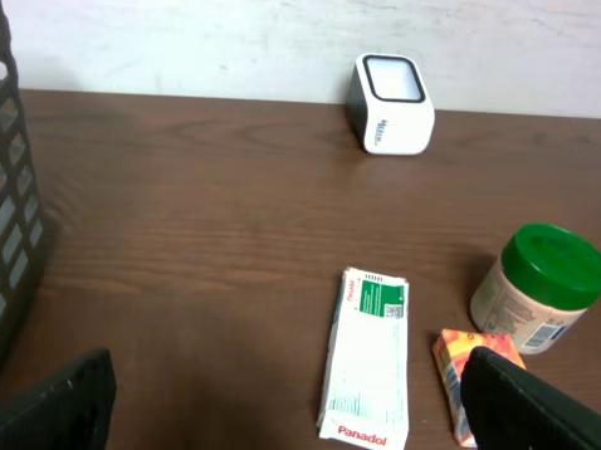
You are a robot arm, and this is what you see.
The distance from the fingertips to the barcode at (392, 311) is 23 centimetres.
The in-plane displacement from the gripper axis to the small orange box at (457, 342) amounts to 12 centimetres right and 13 centimetres down.
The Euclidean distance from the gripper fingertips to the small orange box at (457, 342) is 23 centimetres.
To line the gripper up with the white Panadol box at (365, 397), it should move 5 centimetres right and 14 centimetres down.
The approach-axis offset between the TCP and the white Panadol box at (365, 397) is 11 centimetres.
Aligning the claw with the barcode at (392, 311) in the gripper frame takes 8 centimetres right and 12 centimetres down.
